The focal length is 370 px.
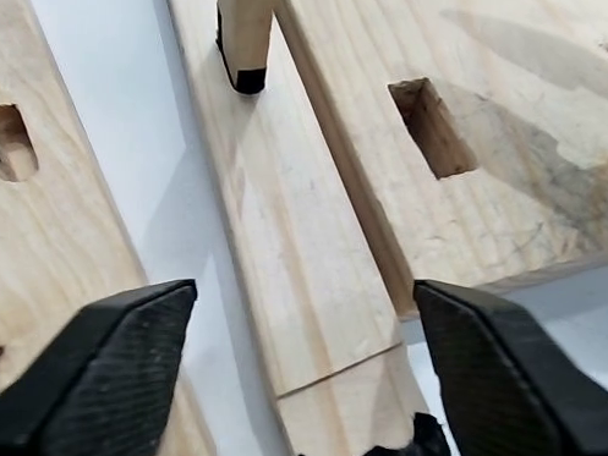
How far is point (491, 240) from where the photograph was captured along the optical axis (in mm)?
103

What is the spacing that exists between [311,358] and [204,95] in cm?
8.9

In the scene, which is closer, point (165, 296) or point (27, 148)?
point (165, 296)

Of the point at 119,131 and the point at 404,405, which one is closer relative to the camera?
the point at 404,405

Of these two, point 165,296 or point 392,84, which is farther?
point 392,84

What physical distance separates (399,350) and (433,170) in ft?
0.221

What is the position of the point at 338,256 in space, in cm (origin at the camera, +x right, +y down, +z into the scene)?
(0.9, 0.8, 10.1)

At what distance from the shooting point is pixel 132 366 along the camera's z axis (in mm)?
65

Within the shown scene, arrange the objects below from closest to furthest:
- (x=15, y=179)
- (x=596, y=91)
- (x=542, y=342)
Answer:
1. (x=542, y=342)
2. (x=15, y=179)
3. (x=596, y=91)

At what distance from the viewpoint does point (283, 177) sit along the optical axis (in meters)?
0.110

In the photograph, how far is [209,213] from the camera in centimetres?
12.6

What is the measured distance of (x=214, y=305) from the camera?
0.362 ft

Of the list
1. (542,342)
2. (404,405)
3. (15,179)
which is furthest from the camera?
(15,179)

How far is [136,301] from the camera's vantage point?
0.070m

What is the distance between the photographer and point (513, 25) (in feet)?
0.485

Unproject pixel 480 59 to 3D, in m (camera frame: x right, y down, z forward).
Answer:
(0.061, -0.058, 0.137)

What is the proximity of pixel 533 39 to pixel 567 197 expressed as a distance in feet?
0.227

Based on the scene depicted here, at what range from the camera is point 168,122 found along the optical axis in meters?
0.144

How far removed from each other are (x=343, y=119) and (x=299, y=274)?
0.174 feet

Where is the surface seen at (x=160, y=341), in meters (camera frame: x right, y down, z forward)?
(-0.030, 0.024, 0.075)

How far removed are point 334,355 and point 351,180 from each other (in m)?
0.054

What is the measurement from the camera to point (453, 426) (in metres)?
0.077

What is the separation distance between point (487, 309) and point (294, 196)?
0.060m
